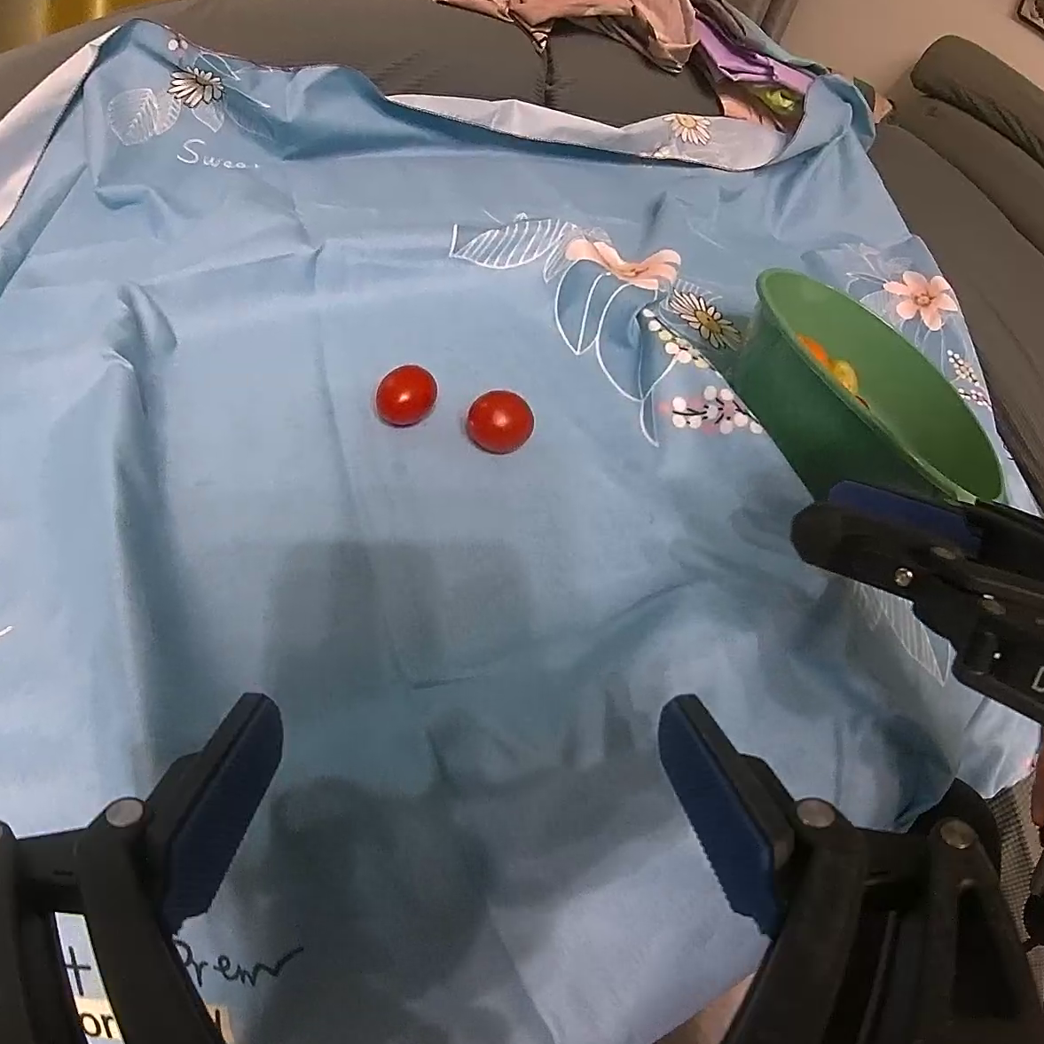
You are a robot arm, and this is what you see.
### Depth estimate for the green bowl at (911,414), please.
30.2 cm

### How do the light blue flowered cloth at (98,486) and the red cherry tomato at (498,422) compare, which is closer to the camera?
the light blue flowered cloth

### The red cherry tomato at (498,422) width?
2.9 cm

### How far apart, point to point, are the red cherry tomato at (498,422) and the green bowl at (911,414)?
33.0 cm

